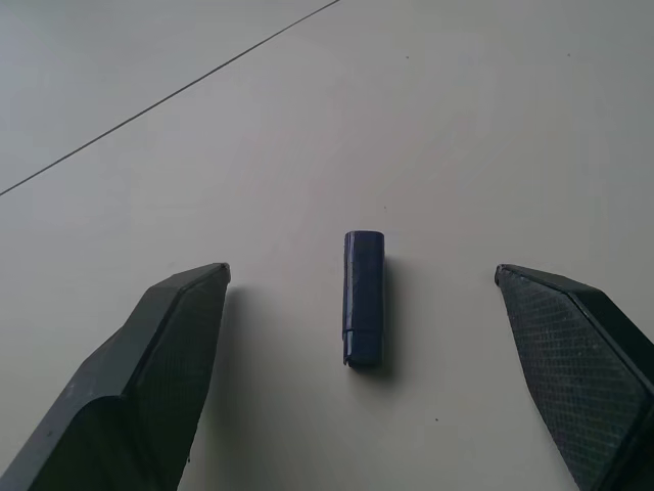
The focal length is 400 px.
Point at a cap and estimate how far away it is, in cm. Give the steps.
Location: (364, 297)
Edges: (362, 368), (364, 231)
Apparent span = √((364 − 362)² + (368 − 231)²) = 137 px
True span ≈ 3.4 cm
Depth = focal length × true span ÷ apparent span = 400 × 3.4 ÷ 137 = 9.9 cm
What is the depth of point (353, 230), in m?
0.105
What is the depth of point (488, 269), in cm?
10.6
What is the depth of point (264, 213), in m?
0.119
